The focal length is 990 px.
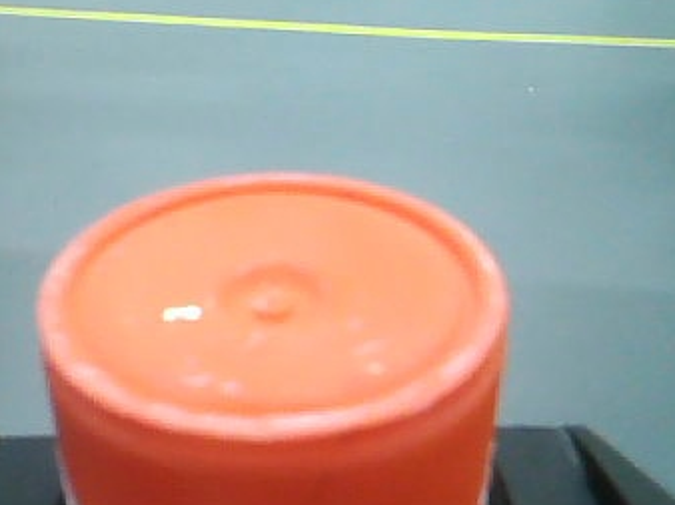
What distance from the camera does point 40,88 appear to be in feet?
8.03

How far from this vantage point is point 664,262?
1971 mm

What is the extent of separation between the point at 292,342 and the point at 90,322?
0.69 inches

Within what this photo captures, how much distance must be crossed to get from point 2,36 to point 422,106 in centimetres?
119.3

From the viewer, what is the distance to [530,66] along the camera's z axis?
2.68 m

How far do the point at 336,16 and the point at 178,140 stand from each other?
861mm

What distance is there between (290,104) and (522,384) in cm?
105.6

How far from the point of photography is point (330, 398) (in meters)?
0.08

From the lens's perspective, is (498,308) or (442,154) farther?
(442,154)

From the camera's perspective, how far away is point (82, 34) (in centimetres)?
273.0

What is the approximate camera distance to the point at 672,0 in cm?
310.5

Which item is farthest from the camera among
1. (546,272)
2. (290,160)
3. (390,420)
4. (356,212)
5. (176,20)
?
(176,20)

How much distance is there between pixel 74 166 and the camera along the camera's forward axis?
2.15m

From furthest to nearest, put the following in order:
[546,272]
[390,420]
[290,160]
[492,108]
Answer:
[492,108] → [290,160] → [546,272] → [390,420]

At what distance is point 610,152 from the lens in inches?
91.28

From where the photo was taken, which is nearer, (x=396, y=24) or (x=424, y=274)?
(x=424, y=274)

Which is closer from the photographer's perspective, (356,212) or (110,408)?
(110,408)

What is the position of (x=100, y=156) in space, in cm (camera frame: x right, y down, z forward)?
(-53.3, -21.8, 219.0)

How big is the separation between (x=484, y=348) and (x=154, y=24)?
285.2 centimetres

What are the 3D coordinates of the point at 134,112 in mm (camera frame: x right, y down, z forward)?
(-494, -343, 2372)

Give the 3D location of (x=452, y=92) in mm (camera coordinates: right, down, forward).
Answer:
(291, -409, 2528)

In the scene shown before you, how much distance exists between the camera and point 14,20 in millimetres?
2789
